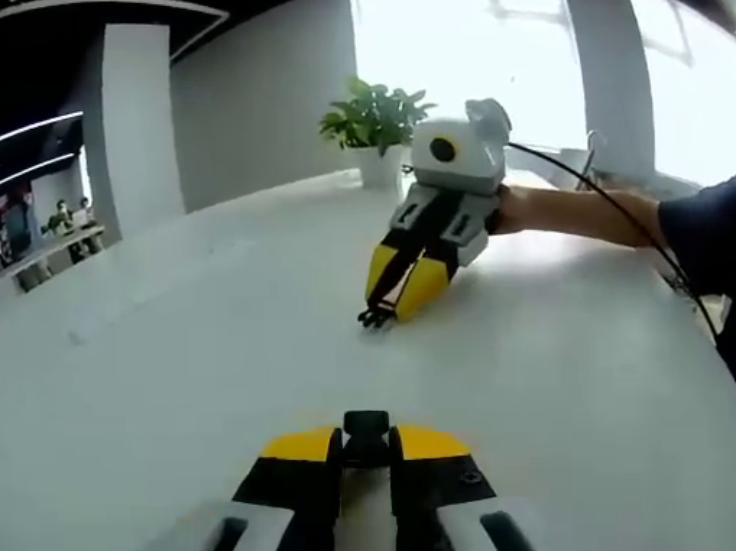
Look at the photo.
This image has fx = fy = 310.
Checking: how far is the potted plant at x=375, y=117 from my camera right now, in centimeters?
81.1 cm
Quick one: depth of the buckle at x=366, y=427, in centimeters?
12.1 cm
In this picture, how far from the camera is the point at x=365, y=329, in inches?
8.9 in
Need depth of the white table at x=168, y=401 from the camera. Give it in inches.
6.1 in
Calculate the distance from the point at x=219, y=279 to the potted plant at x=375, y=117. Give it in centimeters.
69.5 cm
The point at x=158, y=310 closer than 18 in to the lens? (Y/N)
Y
